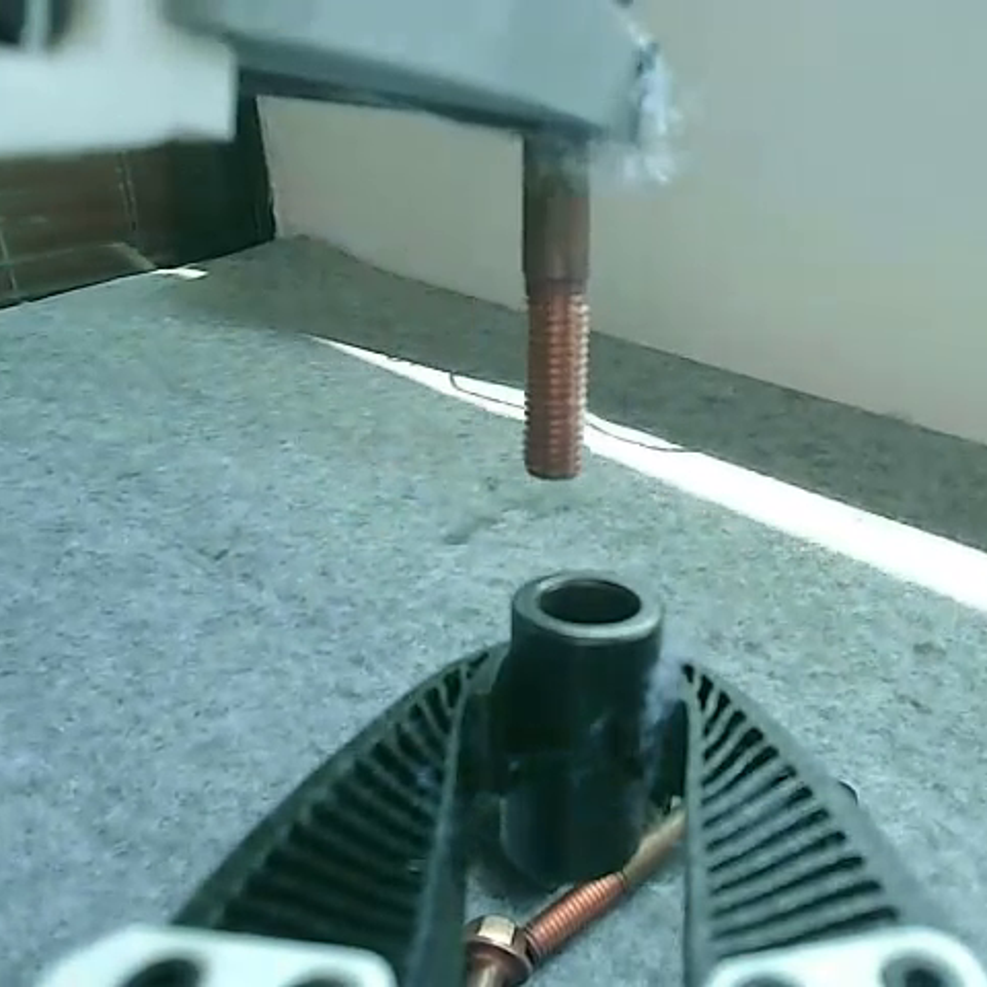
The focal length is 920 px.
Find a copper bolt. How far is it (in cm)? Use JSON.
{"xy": [554, 256], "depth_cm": 13.0}
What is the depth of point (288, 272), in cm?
67.8
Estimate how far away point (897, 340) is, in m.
0.485
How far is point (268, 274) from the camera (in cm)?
67.3
